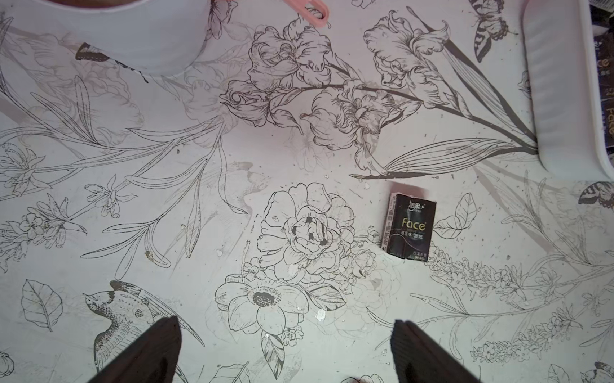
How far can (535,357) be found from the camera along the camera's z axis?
32.4 centimetres

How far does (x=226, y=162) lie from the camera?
0.244 meters

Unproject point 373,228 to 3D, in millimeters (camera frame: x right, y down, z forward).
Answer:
(73, 39, 278)

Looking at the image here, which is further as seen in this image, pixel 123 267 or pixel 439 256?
pixel 439 256

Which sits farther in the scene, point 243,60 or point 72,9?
point 243,60

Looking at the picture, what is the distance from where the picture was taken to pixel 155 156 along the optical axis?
0.750ft

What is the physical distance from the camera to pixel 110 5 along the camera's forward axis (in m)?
0.147

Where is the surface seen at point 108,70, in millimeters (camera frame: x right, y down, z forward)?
(-192, -110, 224)

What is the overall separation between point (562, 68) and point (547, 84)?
0.059 feet

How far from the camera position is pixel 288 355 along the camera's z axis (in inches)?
10.08

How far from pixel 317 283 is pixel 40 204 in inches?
10.80

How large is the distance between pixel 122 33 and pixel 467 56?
0.352 m

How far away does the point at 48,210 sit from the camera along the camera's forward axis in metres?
0.207

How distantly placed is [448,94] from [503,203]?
141 mm

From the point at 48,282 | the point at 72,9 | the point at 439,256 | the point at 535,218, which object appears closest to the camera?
the point at 72,9

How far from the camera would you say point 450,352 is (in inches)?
11.72

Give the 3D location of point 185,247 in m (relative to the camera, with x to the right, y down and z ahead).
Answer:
(-0.122, 0.052, 0.234)

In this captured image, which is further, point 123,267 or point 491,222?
point 491,222

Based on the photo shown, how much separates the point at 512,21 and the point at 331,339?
42.1 cm

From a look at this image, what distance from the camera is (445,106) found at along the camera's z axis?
301 mm

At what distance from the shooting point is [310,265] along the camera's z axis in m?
0.263

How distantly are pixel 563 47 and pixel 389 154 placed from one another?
0.755 ft

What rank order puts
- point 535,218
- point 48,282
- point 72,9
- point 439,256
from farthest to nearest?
point 535,218
point 439,256
point 48,282
point 72,9
